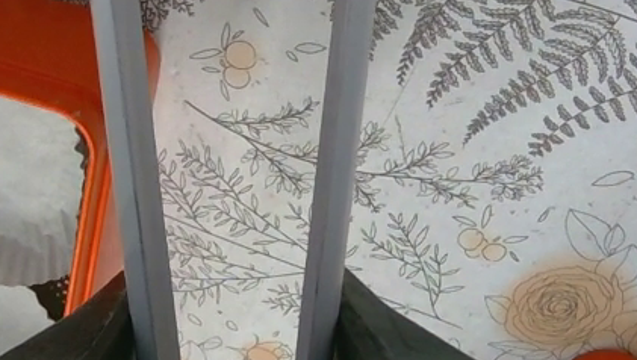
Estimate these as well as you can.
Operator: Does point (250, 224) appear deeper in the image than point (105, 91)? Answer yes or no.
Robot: yes
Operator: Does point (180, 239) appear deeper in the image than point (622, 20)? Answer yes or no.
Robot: yes
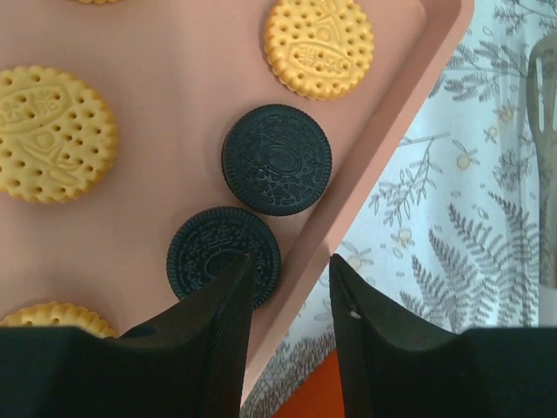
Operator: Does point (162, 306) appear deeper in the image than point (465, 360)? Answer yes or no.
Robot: yes
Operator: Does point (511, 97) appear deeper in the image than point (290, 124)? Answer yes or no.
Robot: yes
